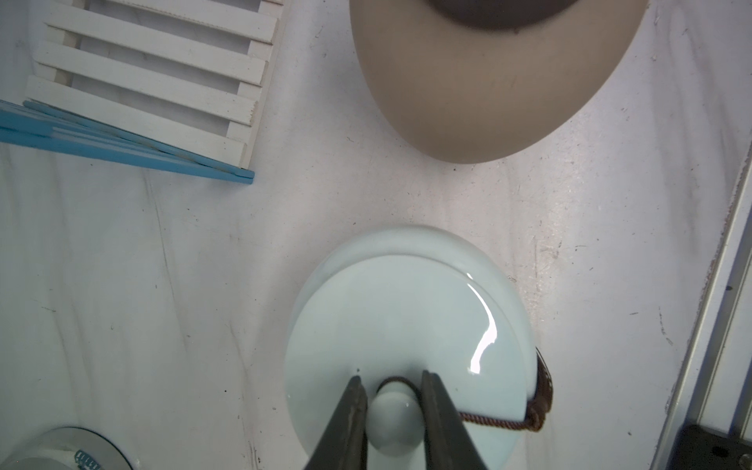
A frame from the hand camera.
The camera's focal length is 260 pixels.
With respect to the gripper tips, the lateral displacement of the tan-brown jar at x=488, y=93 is 4 cm to the right.
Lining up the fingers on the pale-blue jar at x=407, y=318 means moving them 1 cm to the right and 2 cm up.
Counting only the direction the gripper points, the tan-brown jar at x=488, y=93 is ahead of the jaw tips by 5 cm.
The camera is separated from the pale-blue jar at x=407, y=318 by 9 cm.
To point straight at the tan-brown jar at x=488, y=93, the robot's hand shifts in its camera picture up.
